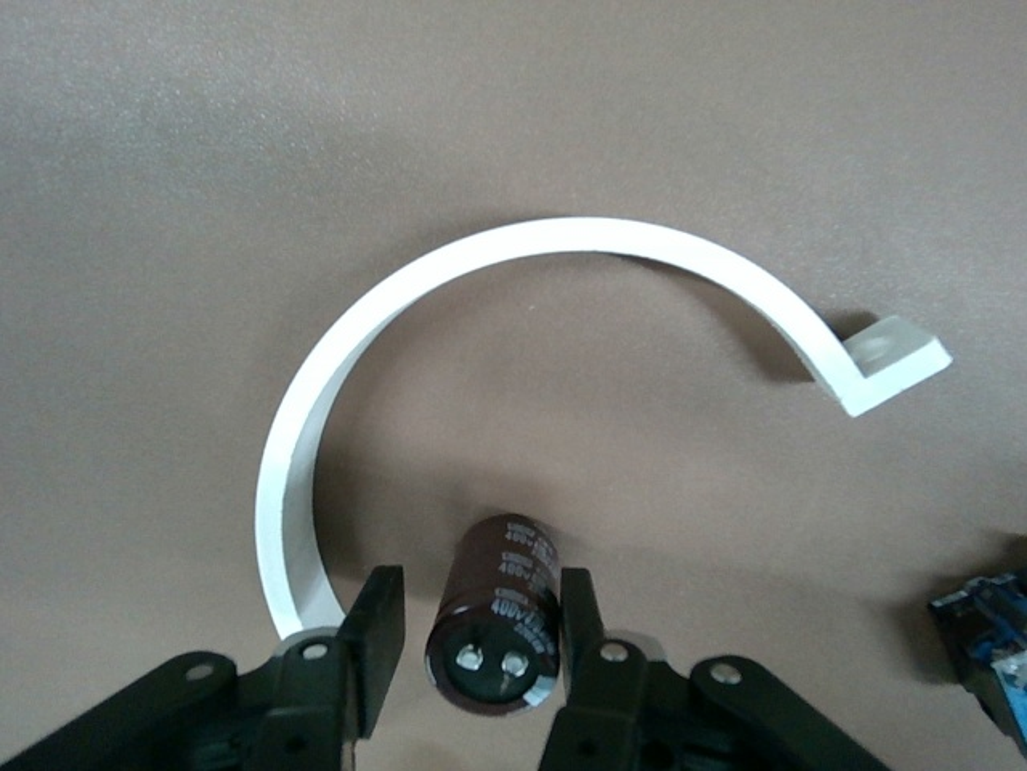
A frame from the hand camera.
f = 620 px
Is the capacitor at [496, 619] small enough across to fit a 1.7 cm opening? no
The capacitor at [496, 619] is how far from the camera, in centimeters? 13.3 cm, roughly.
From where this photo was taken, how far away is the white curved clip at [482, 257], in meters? 0.138 m from the camera.
